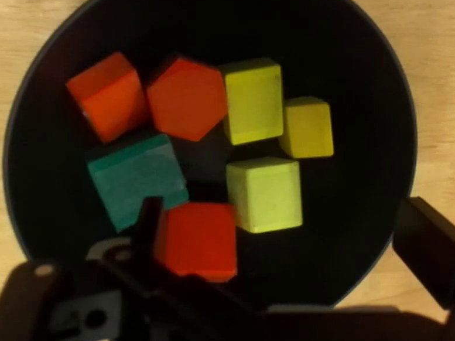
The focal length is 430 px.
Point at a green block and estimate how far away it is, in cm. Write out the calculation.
Pixel: (136, 173)
Endpoints: (101, 198), (178, 164)
Apparent size = √((178 − 101)² + (198 − 164)²) = 84 px
Actual size ≈ 3.9 cm
Depth = focal length × actual size ÷ apparent size = 430 × 3.9 ÷ 84 = 20.0 cm
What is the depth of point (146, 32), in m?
0.194
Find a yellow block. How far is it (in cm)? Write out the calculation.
Pixel: (305, 141)
Endpoints: (303, 97), (307, 158)
Apparent size = √((307 − 303)² + (158 − 97)²) = 61 px
Actual size ≈ 3.0 cm
Depth = focal length × actual size ÷ apparent size = 430 × 3.0 ÷ 61 = 21.1 cm
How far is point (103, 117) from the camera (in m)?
0.193
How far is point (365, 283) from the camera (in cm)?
28.7
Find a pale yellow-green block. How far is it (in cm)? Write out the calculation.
Pixel: (264, 188)
Endpoints: (260, 158), (271, 231)
Apparent size = √((271 − 260)² + (231 − 158)²) = 74 px
Actual size ≈ 3.8 cm
Depth = focal length × actual size ÷ apparent size = 430 × 3.8 ÷ 74 = 22.1 cm
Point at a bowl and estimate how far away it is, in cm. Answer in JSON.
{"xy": [217, 12], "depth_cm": 19.1}
